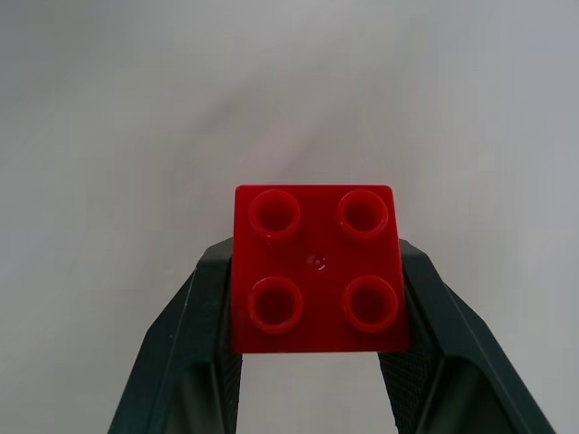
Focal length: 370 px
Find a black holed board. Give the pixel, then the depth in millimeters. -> no black holed board in this image
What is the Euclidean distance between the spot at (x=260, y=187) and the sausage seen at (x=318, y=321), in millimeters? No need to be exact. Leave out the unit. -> not found
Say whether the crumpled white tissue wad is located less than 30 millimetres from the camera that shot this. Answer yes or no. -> not visible
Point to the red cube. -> (x=318, y=268)
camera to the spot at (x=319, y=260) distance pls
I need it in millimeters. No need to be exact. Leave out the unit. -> 69
